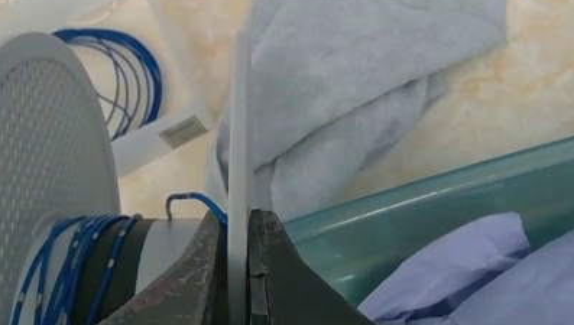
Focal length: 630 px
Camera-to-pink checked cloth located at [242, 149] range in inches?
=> I can't tell, because I don't see any pink checked cloth.
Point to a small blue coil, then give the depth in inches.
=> [119, 72], 19.5 inches
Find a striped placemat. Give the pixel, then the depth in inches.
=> I can't spot any striped placemat.
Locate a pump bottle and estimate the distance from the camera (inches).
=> I can't find the pump bottle in this picture.
